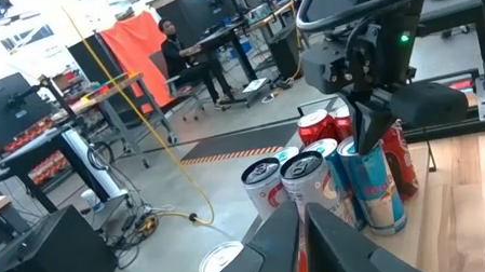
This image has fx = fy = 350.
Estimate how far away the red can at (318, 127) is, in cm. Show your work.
Real size ≈ 6.1 cm
Endpoints: (298, 133), (333, 123)
Size in pixels = √((333 - 298)² + (133 - 123)²) = 36 px
Depth = focal length × real size / size in pixels = 350 × 6.1 / 36 = 59.3 cm
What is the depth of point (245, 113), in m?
4.28
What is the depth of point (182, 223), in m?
2.70
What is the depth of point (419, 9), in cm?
31.6
